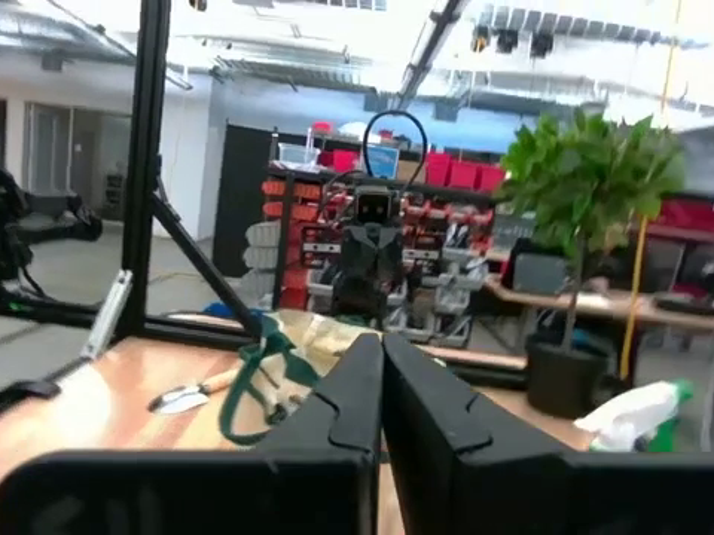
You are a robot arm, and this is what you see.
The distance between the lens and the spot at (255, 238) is 2.84 metres.
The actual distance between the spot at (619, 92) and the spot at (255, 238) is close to 3.79 metres.
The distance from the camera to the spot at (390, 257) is 0.61 metres.
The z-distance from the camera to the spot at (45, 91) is 4.74 metres.
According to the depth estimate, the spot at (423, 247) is 2.37 metres from the camera.
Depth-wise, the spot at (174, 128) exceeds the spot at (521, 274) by 2.67 metres.
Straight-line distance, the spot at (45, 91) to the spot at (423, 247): 4.61 metres.
